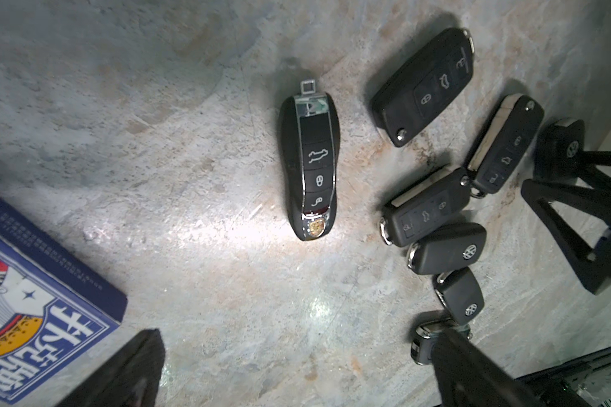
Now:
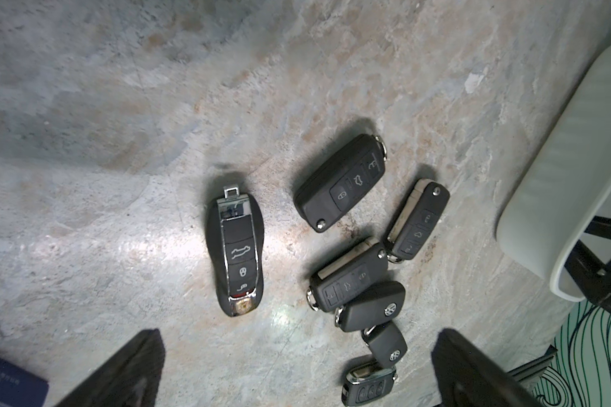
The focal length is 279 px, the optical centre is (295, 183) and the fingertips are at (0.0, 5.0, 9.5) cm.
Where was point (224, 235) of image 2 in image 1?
[301, 134]
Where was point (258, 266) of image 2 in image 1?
[333, 180]
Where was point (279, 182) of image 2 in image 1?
[353, 87]
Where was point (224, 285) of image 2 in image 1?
[298, 198]
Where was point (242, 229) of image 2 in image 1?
[319, 129]
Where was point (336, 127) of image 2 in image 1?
[416, 23]
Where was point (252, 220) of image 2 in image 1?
[330, 119]
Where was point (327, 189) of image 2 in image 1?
[410, 90]
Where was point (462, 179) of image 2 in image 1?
[553, 102]
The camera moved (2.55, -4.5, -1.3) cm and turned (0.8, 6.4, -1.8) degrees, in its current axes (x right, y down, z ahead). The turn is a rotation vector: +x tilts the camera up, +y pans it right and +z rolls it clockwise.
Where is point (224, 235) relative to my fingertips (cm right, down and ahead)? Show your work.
Same point in image 1: (301, 134)
Lens distortion: small
Corrected for the turn = (301, 134) rotated by (-0.8, -6.4, 1.8) degrees = (271, 138)
Disparity in y = 138 − 235 = -97 px
Pixels from centre = 138 − 183 = -45 px
Depth = (focal length × move down − pixels from centre × move ahead) / disparity = (279 × (-4.5) − (-45) × (-1.3)) / (-97) = (-1255.5 − 58.5) / (-97) = -1314 / (-97) = 13.5 cm
Right of the camera = (x − centre x) × depth / focal length = (224 − 295) × 13.5 / 279 = -3.4 cm
Down from the camera = (y − centre y) × depth / focal length = (235 − 183) × 13.5 / 279 = 2.5 cm
Offset = (right, down, depth) − fingertips = (-3.4, 2.5, 13.5) − (0.0, 5.0, 9.5) = (-3.4, -2.5, 4.0) cm
Is that point where the fingertips would close? no
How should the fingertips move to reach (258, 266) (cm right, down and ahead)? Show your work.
Same point in image 1: (333, 180)
Lens distortion: small
Corrected for the turn = (333, 180) rotated by (-0.8, -6.4, 1.8) degrees = (302, 185)
Disparity in y = 185 − 266 = -81 px
Pixels from centre = 185 − 183 = 2 px
Depth = (focal length × move down − pixels from centre × move ahead) / disparity = (279 × (-4.5) − 2 × (-1.3)) / (-81) = (-1255.5 − (-2.6)) / (-81) = -1252.9 / (-81) = 15.5 cm
Right of the camera ≈ -2.1 cm
Down from the camera ≈ 4.4 cm
Offset = (right, down, depth) − fingertips = (-2.1, 4.4, 15.5) − (0.0, 5.0, 9.5) = (-2.1, -0.6, 6.0) cm
Is that point where the fingertips would close? no
